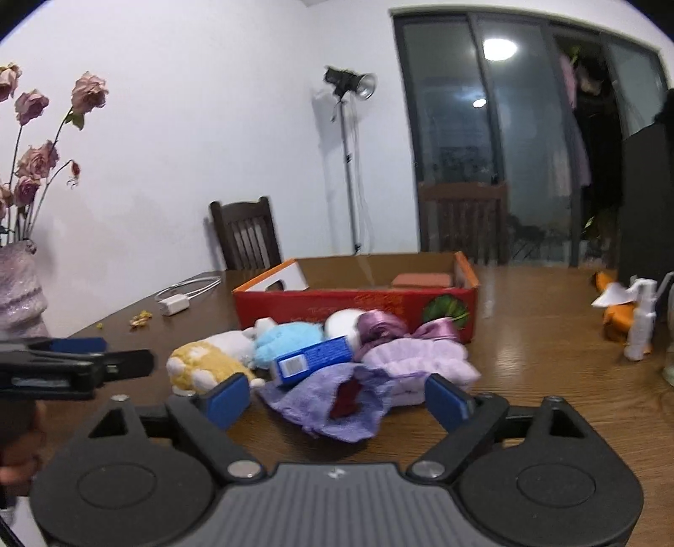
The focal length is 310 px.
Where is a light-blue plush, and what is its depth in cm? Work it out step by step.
Pixel: (284, 338)
Edge pixels: (254, 356), (315, 324)
Apparent size = √((315 - 254)² + (356 - 324)²) = 69 px
Real size ≈ 8.2 cm
Depth = focal length · real size / apparent size = 310 · 8.2 / 69 = 36.8 cm
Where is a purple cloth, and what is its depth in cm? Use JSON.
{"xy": [307, 403], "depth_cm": 22.2}
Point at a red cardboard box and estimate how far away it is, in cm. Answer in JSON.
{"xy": [289, 301], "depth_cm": 40.6}
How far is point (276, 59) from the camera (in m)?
1.30
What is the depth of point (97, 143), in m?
0.55
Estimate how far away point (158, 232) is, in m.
0.81
